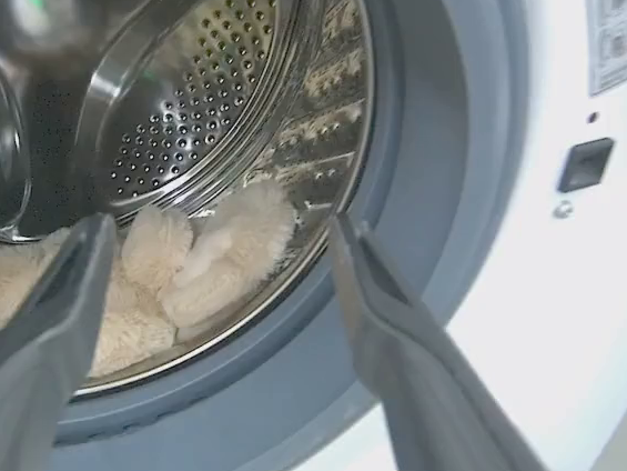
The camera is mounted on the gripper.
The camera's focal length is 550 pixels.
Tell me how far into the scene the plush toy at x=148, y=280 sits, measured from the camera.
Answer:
0.364 metres
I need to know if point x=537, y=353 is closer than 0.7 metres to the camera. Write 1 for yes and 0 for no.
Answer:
1
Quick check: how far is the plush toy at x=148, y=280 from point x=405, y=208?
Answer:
0.193 metres
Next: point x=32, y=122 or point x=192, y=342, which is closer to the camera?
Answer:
Point x=192, y=342
